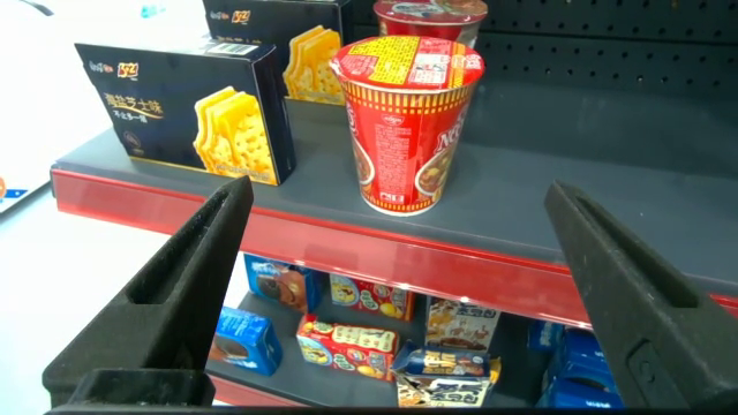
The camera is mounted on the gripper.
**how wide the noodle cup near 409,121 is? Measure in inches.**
It's about 2.8 in across.

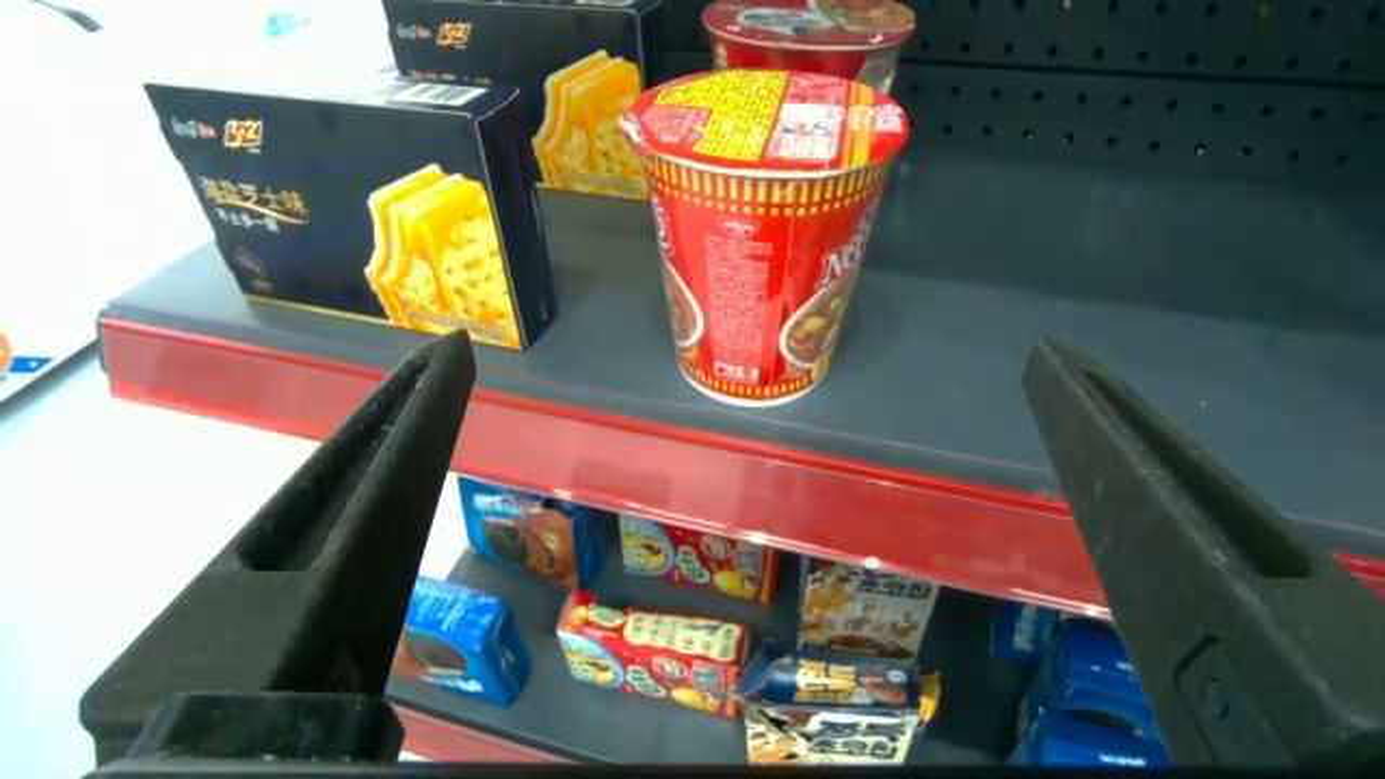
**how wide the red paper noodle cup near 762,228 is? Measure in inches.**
It's about 2.9 in across.

